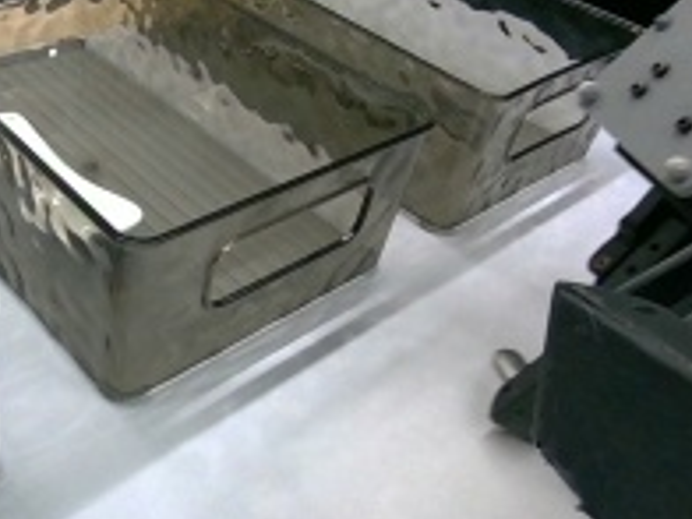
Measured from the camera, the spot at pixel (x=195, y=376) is 28.5 cm away.
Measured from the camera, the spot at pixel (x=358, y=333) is 32.6 cm away.
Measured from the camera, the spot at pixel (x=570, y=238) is 41.9 cm away.
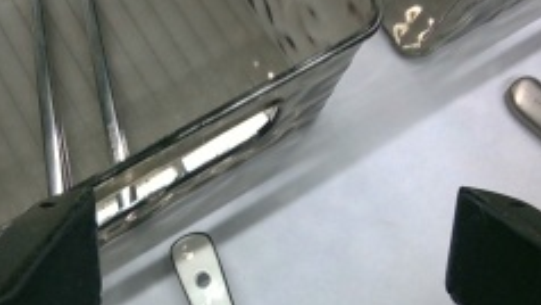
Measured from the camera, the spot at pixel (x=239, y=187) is 20.6 cm away.
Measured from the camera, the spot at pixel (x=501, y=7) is 22.8 cm away.
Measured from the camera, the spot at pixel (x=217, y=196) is 20.3 cm away.
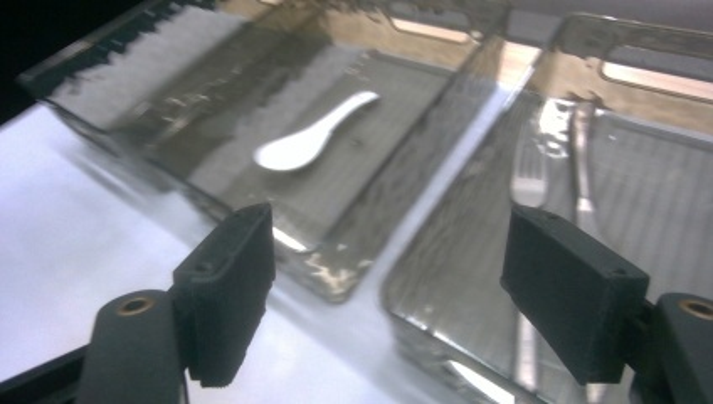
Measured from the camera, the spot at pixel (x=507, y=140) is 25.1 cm away.
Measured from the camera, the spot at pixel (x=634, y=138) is 28.3 cm away.
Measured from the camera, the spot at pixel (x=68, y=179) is 35.5 cm away.
